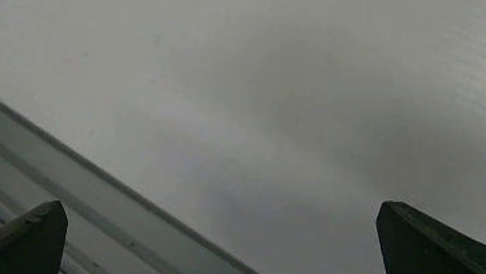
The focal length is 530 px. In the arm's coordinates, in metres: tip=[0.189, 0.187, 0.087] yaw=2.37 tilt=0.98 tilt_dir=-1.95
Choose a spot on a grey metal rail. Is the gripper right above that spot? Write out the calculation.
Grey metal rail: at (168, 269)
Going straight down, the gripper lands at: (332, 188)
Error right in the picture ≈ -0.091 m
Error up in the picture ≈ -0.045 m
Picture right, in the arm's axes = (cos(yaw), sin(yaw)) = (cos(2.37), sin(2.37)) = (-0.717, 0.697)
Picture up, in the arm's axes = (-sin(yaw), cos(yaw)) = (-0.697, -0.717)
Move = error right × picture right + error up × picture up = -0.091 × (-0.717, 0.697) + (-0.045) × (-0.697, -0.717) = (0.097, -0.031) m
Goal = tip + move = (0.189, 0.187) + (0.097, -0.031) = (0.286, 0.156) m
Length of the move = √(0.097² + (-0.031)²) = 0.102 m
Lined up (within 0.02 m)? 0.102 ≥ 0.02, so no
